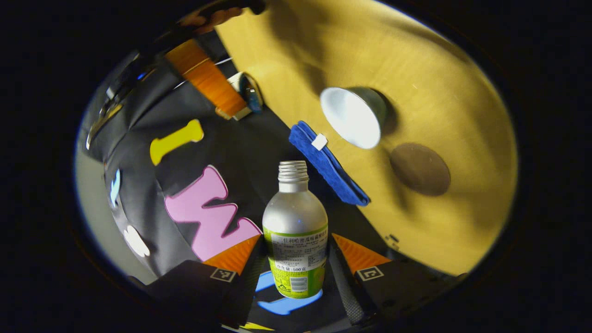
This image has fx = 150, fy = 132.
### So is the surface at column 246, row 202 further from the camera than 30cm, would you say?
yes

### Is the green label located at column 297, row 262 in excess of 20cm from the lens?
no

### Tell me which of the surface at column 341, row 243 and the surface at column 340, row 80 sits nearer to the lens.
the surface at column 341, row 243

### which one is more distant the surface at column 211, row 114 or the surface at column 285, row 165
the surface at column 211, row 114

### What's the camera-distance offset of the surface at column 175, row 177 beyond the surface at column 422, row 188?
28.6cm

### how far is it the green label located at column 297, row 262 to the surface at column 246, row 202
41.0cm

